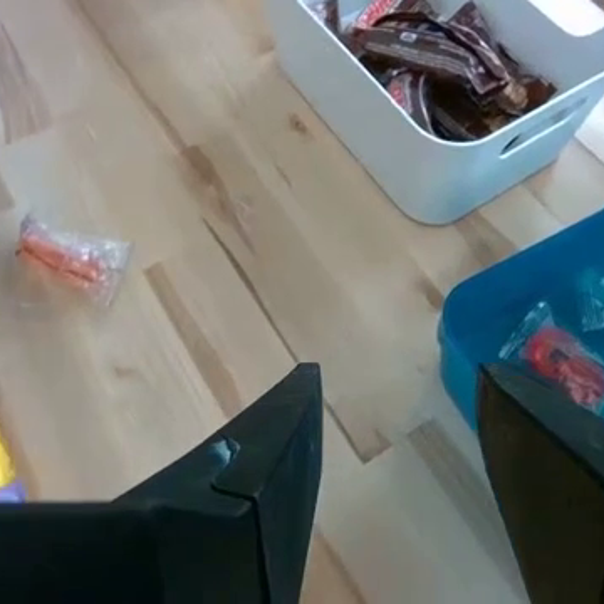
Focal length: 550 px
What lateral and vertical jog brings the TCP onto the line toward the white bin at (500,143)?

Right 2.2 in / up 1.3 in

What's the approach-axis offset to the white bin at (500,143) from the fingertips?

Roughly 6.8 in

